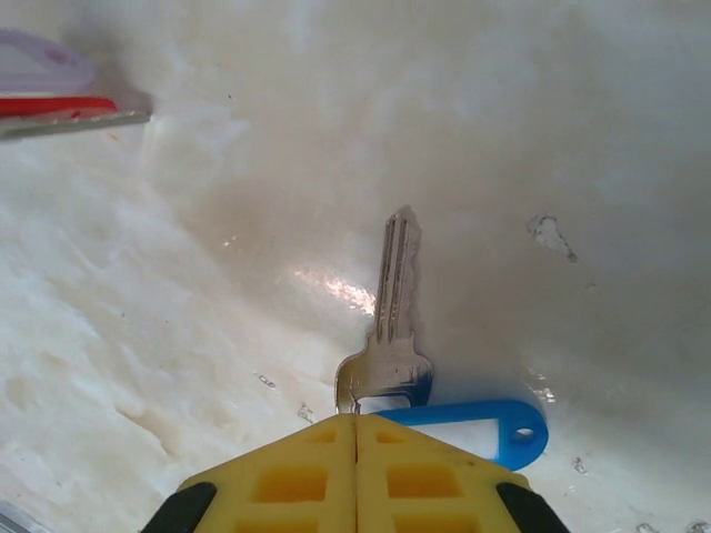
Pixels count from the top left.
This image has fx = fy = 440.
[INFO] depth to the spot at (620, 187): 8.6cm
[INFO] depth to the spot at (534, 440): 10.5cm
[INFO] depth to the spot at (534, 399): 10.4cm
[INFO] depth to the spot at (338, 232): 10.6cm
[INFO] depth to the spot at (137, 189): 12.0cm
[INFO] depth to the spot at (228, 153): 10.9cm
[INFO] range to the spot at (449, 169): 9.4cm
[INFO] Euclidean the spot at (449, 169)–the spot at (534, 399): 5.8cm
